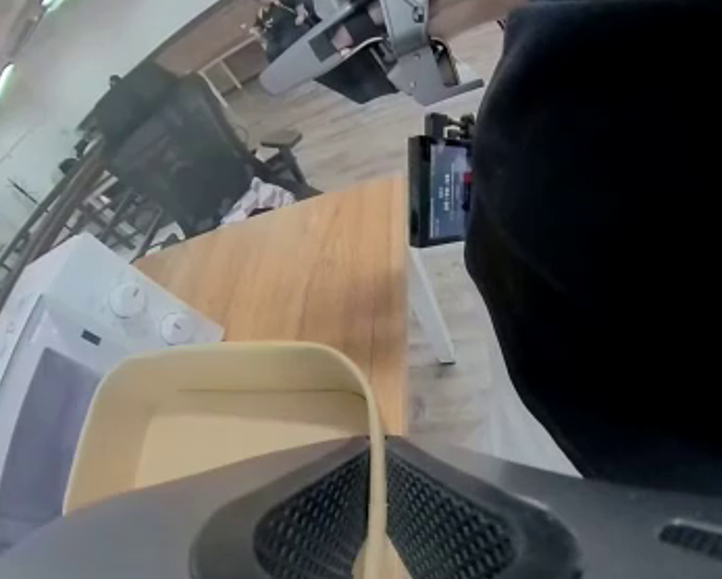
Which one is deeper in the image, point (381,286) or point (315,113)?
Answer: That's point (315,113).
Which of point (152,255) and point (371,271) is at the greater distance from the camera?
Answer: Point (152,255) lies farther out.
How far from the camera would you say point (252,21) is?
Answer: About 3393 millimeters.
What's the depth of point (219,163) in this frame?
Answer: Maybe 1213 millimeters.
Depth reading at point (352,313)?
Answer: 401 millimeters.
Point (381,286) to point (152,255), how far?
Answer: My estimate is 670 millimeters.
